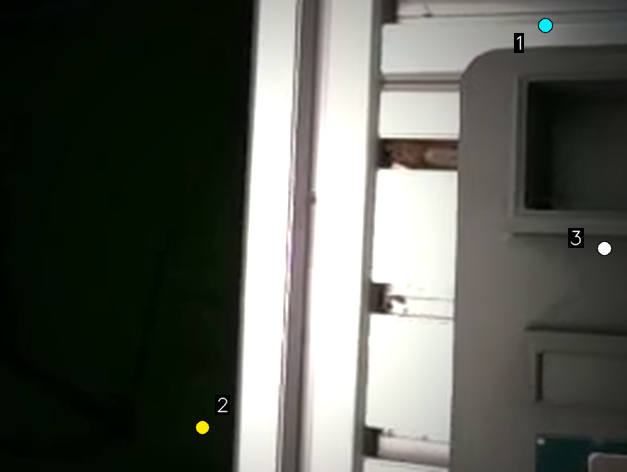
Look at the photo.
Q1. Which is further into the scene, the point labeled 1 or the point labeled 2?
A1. The point labeled 2

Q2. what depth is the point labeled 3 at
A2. 207 mm

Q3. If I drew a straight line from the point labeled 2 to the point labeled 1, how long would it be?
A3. 896 mm

